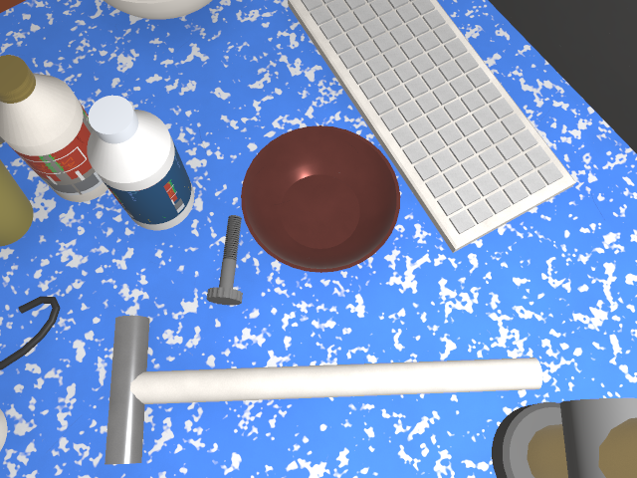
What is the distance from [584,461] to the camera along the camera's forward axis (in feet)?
1.098

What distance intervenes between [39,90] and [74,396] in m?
0.237

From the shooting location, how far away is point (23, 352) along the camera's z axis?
18.98 inches

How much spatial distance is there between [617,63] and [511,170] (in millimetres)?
344

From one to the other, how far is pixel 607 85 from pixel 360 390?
0.575 m

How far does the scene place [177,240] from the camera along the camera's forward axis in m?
0.522

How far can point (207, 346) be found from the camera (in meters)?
0.492

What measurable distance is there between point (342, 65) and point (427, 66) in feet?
0.263

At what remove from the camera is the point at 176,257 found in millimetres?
517

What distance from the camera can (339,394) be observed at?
46.3 centimetres

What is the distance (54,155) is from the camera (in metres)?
0.453

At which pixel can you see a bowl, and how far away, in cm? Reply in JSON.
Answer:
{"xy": [320, 198], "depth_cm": 53.3}

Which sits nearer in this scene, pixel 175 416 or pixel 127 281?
pixel 175 416

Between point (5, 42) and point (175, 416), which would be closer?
point (175, 416)

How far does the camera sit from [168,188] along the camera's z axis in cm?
46.7

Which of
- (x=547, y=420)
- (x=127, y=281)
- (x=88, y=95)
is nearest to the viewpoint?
(x=547, y=420)

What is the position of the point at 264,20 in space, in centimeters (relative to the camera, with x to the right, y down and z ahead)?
(-5.4, -21.9, 60.1)

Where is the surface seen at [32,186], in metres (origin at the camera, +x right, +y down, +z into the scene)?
(-0.257, -0.047, 0.536)
